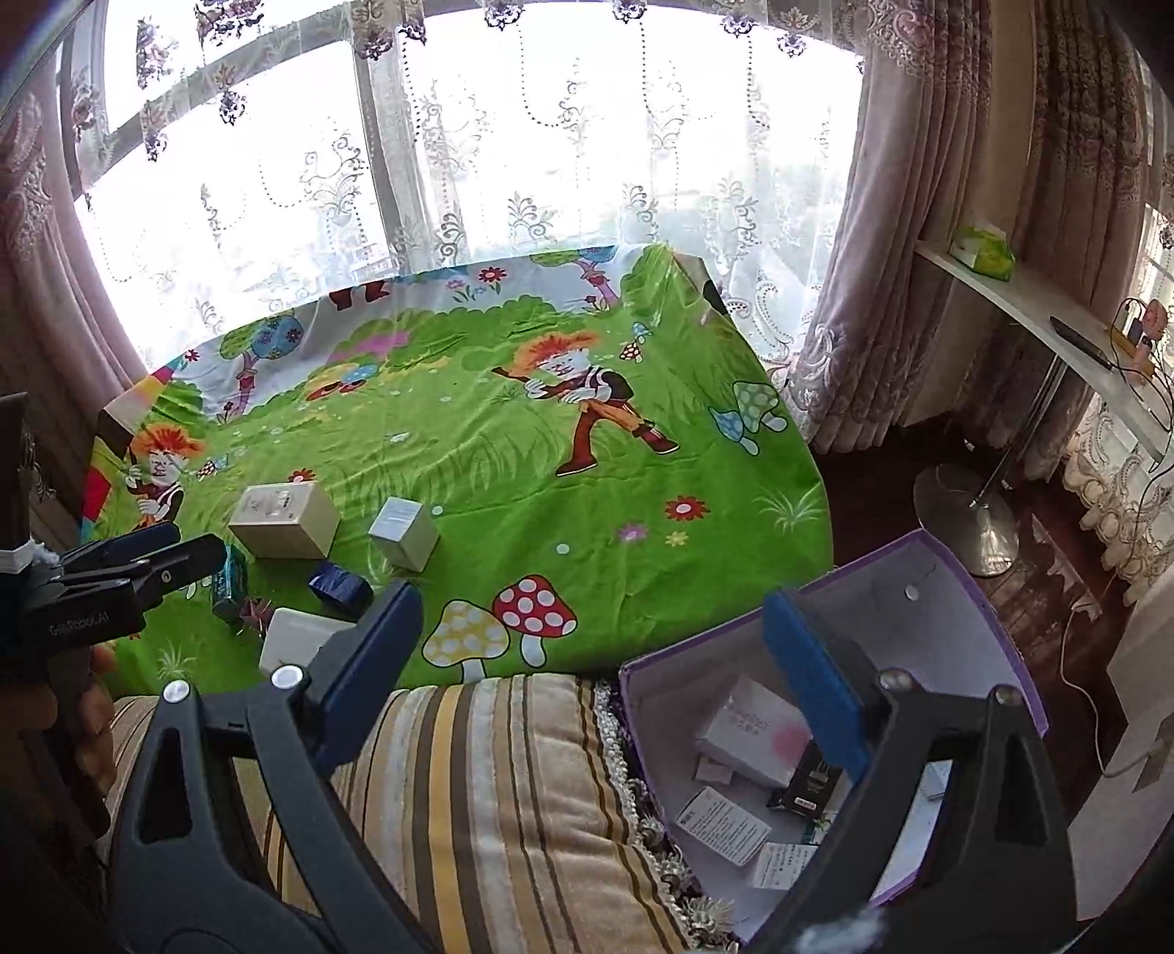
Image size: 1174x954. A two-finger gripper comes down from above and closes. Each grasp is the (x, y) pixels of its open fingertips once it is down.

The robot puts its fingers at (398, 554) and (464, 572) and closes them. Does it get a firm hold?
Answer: No

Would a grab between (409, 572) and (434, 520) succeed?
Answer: Yes

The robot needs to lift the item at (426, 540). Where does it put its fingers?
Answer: [[365, 542], [442, 566]]

